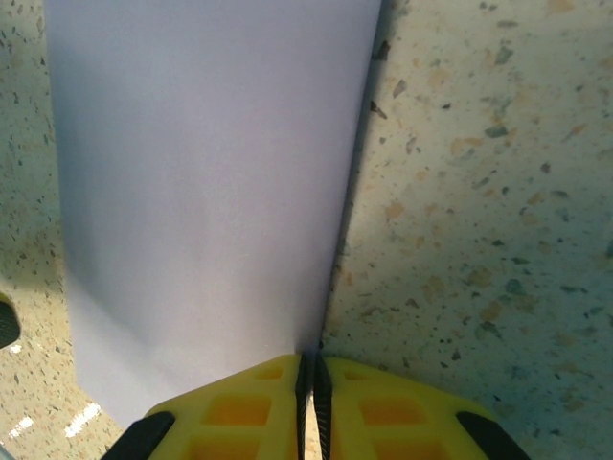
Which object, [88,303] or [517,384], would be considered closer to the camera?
[517,384]

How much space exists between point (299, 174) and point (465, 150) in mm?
33

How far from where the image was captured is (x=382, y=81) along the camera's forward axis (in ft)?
0.225

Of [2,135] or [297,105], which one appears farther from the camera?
[2,135]

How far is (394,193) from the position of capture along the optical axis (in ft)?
0.239

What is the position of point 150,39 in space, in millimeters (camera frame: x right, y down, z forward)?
(-37, -46, 88)

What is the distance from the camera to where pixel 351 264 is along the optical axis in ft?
0.266

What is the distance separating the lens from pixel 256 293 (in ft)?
0.307

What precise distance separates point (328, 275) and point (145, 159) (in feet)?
0.192

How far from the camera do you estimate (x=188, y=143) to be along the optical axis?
9.2 cm

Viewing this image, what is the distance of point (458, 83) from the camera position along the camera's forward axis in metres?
0.063

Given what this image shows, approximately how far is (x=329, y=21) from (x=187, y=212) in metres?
0.057

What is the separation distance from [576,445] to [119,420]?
14.6 cm

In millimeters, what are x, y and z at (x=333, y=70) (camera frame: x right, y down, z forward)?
(5, -31, 71)

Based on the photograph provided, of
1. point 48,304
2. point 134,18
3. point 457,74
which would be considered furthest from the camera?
point 48,304

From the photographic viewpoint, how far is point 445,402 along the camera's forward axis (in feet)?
0.213

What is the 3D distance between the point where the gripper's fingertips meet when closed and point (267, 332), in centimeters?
1.5

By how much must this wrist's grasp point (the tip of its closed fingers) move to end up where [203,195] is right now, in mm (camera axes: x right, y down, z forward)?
(-27, -44, 0)

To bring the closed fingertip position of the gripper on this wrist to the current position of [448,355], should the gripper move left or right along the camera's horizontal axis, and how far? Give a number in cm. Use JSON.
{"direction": "right", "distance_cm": 2.7}

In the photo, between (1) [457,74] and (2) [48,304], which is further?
(2) [48,304]

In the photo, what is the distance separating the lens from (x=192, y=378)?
115mm

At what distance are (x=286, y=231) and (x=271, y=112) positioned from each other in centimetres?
2.6

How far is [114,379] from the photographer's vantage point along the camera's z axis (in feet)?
0.446

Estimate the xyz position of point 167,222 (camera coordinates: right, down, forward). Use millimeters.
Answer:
(-38, -3, 102)

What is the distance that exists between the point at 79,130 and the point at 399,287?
10.1 cm

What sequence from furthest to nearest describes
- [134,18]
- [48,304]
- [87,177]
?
1. [48,304]
2. [87,177]
3. [134,18]

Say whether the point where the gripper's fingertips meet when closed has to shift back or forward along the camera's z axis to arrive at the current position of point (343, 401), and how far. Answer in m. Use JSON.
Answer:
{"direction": "back", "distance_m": 0.027}
